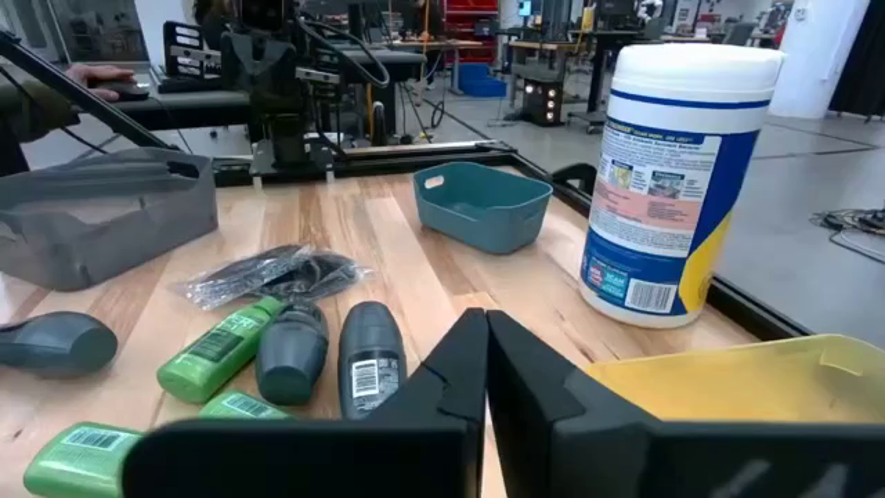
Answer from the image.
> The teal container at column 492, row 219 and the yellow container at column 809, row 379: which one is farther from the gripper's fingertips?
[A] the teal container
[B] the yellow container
[A]
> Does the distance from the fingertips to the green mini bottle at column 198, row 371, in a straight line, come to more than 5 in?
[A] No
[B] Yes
[B]
